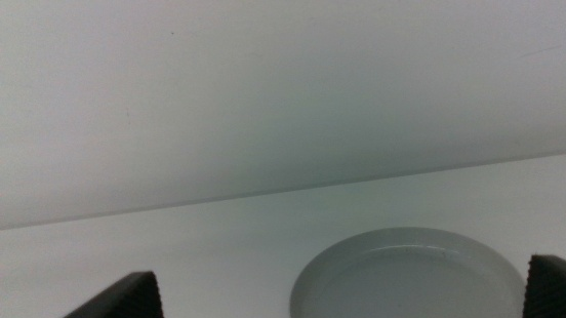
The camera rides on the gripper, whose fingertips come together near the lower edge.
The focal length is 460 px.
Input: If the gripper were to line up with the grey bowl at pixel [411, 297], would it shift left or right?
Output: right
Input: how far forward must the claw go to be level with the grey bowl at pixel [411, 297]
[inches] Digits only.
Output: 9.6
